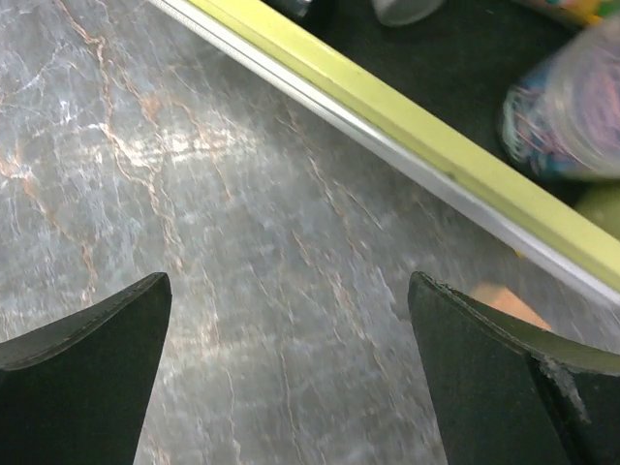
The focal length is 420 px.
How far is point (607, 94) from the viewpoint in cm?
15.8

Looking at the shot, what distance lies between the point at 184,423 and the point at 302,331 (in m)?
0.080

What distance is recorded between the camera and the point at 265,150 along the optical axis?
224 millimetres

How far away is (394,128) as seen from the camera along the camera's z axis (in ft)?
0.493

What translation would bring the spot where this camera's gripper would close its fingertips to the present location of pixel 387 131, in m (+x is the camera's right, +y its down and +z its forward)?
(0.035, -0.054, 0.004)

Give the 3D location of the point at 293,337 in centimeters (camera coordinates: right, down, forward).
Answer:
(-0.9, 5.5, 22.1)

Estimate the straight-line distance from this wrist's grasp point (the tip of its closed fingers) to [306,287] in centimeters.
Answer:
7.4

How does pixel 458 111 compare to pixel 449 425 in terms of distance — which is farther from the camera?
pixel 458 111

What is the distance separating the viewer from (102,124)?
0.223 meters

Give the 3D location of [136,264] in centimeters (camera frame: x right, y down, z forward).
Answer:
(-9.3, 1.7, 22.1)

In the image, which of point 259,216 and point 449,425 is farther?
point 259,216

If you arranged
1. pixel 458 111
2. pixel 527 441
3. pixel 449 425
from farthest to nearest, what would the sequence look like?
pixel 458 111 > pixel 449 425 > pixel 527 441

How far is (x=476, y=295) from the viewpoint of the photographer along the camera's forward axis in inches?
8.77

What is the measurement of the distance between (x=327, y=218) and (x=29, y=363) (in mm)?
167

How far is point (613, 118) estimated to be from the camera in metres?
0.159

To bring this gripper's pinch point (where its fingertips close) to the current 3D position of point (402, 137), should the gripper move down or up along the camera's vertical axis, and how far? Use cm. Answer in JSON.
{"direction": "up", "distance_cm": 5.1}

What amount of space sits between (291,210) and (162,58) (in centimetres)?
10.9

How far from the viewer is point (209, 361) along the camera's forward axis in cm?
21.9

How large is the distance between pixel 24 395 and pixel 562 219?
161mm

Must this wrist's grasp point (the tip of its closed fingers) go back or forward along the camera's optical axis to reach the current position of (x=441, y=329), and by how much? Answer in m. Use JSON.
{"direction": "back", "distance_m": 0.030}

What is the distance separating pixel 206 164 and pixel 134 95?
5.5 cm

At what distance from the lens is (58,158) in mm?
222

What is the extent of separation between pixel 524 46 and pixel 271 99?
0.130 meters

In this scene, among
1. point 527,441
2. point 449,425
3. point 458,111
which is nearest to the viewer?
point 527,441

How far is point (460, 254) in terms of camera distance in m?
0.224

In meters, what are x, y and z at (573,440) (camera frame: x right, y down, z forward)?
(0.040, 0.032, 0.065)

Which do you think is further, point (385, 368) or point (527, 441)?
point (385, 368)
